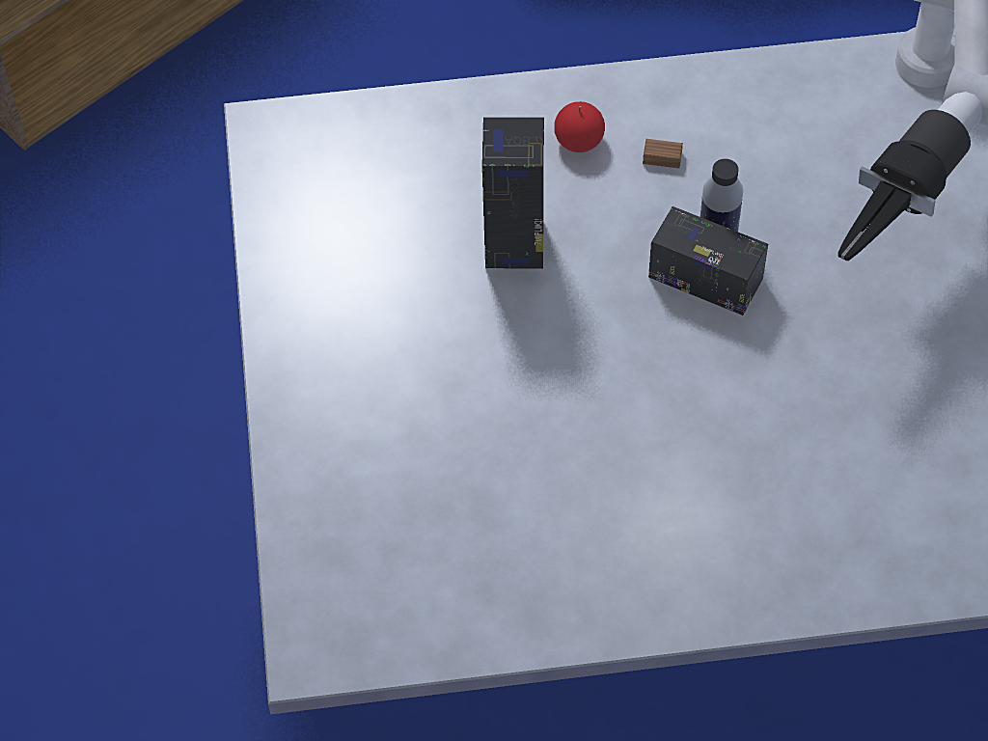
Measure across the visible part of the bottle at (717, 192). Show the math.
Physical size ≈ 4.6 cm
Endpoints: (702, 191), (742, 196)
Size in the image = √((742 − 702)² + (196 − 191)²) = 40 px
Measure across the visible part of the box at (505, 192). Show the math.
Physical size ≈ 6.9 cm
Endpoints: (482, 192), (543, 192)
Size in the image = 543 − 482 = 61 px
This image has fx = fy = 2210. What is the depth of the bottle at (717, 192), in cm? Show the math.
Distance from the camera = focal length × physical size ÷ size in the image = 2210 × 4.6 ÷ 40 = 254.2 cm
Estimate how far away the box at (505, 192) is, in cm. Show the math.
Distance from the camera = focal length × physical size ÷ size in the image = 2210 × 6.9 ÷ 61 = 250.0 cm
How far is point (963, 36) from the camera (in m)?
2.565
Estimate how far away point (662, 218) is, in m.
2.674
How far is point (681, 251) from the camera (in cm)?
255.8
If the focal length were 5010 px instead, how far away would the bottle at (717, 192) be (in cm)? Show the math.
Distance from the camera = focal length × physical size ÷ size in the image = 5010 × 4.6 ÷ 40 = 576.1 cm
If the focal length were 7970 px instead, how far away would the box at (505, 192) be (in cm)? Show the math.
Distance from the camera = focal length × physical size ÷ size in the image = 7970 × 6.9 ÷ 61 = 901.5 cm
